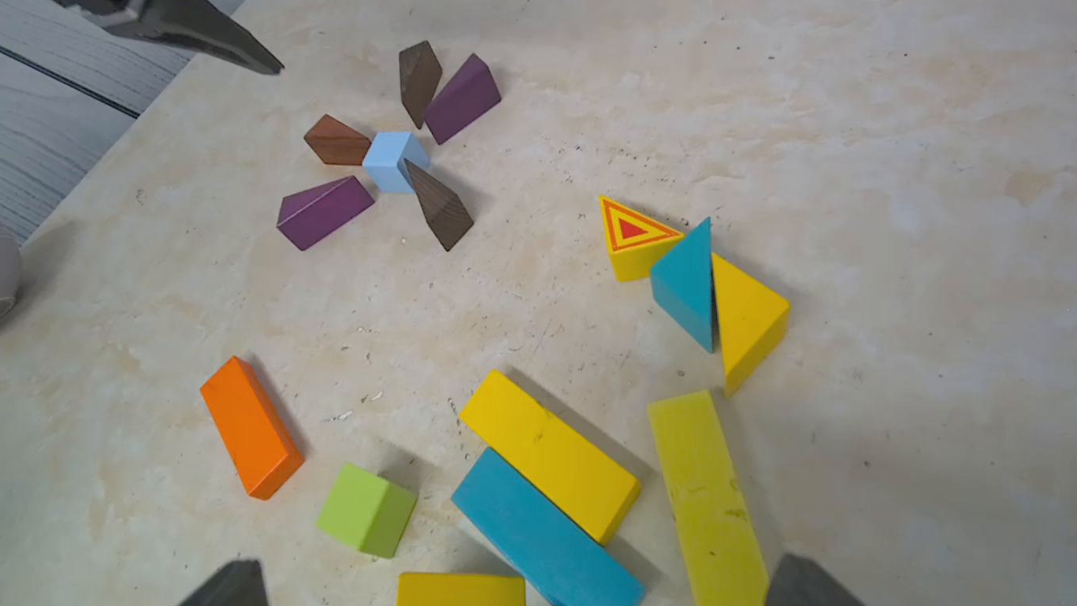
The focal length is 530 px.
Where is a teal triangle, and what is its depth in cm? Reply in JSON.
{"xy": [685, 290], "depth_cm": 24.6}
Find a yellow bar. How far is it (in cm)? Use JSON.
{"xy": [550, 455], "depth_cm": 24.1}
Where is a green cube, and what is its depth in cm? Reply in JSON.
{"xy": [366, 509], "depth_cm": 24.0}
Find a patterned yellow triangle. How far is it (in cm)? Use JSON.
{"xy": [636, 237], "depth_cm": 26.7}
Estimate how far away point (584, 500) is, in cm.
22.8
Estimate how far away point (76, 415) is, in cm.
37.6
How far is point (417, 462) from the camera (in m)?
0.275
